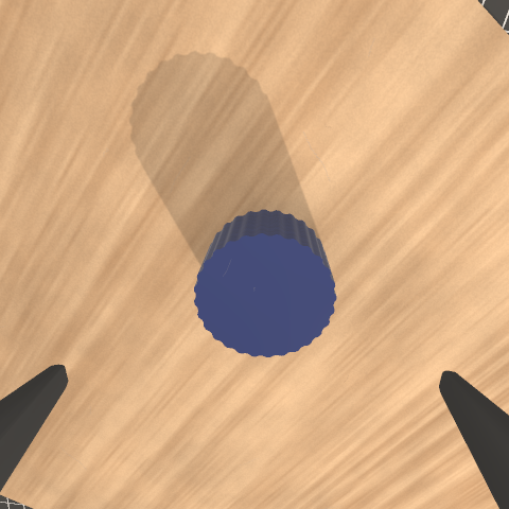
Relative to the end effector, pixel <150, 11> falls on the left.
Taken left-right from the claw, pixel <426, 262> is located 3 in right.
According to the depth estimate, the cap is 5 in from the camera.
